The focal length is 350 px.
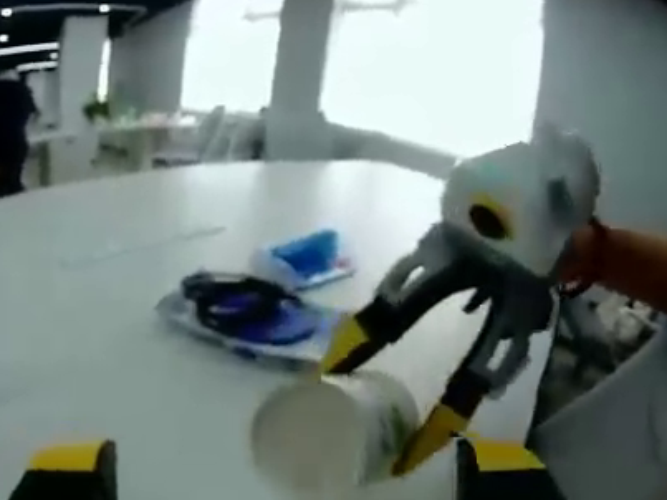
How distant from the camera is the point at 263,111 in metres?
1.504

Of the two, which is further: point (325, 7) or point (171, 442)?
point (325, 7)

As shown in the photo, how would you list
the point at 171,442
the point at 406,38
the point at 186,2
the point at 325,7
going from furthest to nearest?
the point at 186,2 → the point at 325,7 → the point at 406,38 → the point at 171,442

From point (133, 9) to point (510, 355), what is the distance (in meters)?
6.049

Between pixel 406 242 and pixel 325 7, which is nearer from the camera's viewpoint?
pixel 406 242

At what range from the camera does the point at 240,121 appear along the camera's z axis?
2.343 metres

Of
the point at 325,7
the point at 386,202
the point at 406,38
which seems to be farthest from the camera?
the point at 325,7

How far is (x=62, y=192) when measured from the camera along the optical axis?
726mm

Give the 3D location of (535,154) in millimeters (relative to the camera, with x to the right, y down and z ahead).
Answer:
(103, -50, 152)

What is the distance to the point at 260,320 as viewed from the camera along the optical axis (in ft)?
1.162

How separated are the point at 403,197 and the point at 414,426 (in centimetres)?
107.2

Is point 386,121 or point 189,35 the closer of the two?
point 386,121

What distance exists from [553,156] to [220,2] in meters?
4.594

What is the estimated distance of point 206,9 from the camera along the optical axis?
137.46 inches

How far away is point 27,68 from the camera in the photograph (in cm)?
333.3

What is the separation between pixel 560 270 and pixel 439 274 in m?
0.076

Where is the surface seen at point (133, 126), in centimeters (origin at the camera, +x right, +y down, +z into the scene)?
(-181.5, -122.8, 277.7)

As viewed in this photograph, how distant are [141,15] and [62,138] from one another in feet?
11.757

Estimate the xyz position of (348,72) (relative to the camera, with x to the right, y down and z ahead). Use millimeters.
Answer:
(167, -1488, 2676)

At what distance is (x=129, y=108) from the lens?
296.1 cm

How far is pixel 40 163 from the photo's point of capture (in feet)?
7.170

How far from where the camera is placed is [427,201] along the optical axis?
1.231 m

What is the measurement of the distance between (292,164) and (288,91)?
6.323ft
